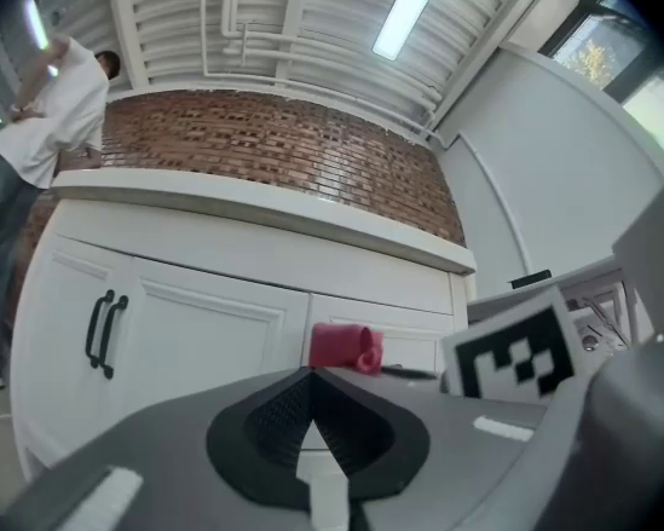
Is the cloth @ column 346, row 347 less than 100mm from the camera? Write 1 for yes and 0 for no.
0

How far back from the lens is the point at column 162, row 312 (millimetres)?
183mm

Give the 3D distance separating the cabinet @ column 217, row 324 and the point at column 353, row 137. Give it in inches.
63.3in

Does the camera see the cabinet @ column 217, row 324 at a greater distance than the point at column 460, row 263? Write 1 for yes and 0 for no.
0

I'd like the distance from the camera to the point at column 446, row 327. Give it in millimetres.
318mm

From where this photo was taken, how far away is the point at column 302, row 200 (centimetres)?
26.6cm

